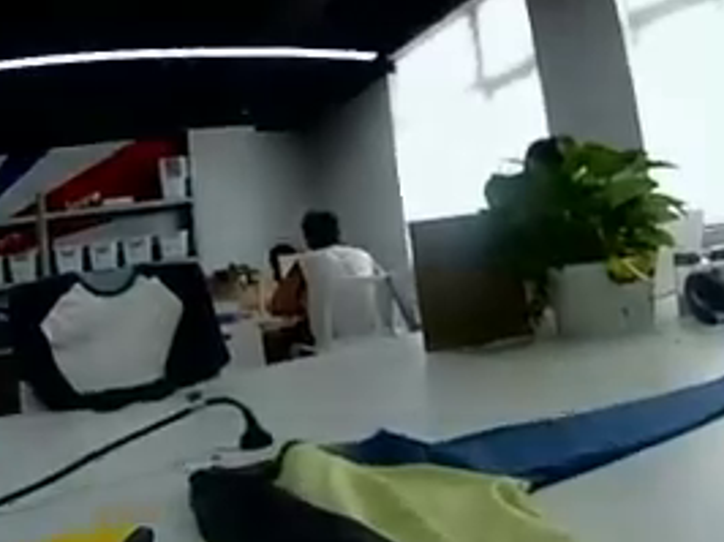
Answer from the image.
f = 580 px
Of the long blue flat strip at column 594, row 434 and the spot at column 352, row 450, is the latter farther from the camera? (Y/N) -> Y
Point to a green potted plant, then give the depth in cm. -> column 589, row 224, 90 centimetres
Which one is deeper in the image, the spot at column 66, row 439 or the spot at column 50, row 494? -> Between the spot at column 50, row 494 and the spot at column 66, row 439, the object deeper in the scene is the spot at column 66, row 439.
